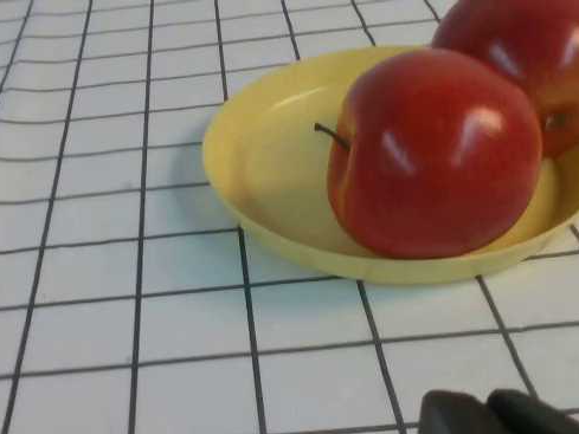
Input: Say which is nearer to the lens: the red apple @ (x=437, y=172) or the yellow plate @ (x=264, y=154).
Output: the red apple
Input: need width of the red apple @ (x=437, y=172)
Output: 78 mm
